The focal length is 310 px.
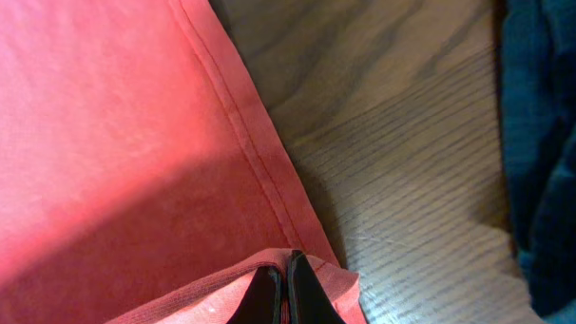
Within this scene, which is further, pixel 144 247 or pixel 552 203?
pixel 144 247

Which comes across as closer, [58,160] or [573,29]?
[573,29]

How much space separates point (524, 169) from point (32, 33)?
0.246m

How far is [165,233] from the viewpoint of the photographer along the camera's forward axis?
156mm

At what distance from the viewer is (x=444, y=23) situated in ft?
0.471

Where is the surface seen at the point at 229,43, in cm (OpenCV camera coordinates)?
(-2.8, -5.7, 14.7)

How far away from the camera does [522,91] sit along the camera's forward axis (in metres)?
0.137

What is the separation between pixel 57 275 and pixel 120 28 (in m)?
0.133

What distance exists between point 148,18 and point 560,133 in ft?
0.638

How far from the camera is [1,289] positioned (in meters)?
0.163

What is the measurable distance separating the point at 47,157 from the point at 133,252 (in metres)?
0.068

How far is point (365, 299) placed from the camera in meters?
0.152

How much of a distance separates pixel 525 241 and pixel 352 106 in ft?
0.329

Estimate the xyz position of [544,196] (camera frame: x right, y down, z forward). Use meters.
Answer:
(0.110, 0.015, 0.133)

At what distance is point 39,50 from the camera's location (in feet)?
0.505

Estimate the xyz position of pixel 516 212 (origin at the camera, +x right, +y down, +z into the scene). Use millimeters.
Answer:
(105, 23, 142)

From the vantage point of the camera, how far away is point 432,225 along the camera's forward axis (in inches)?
5.85

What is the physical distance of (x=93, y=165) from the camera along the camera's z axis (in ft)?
0.514

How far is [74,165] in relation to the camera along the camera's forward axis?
0.157 metres

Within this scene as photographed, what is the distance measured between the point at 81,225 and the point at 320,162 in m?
0.129
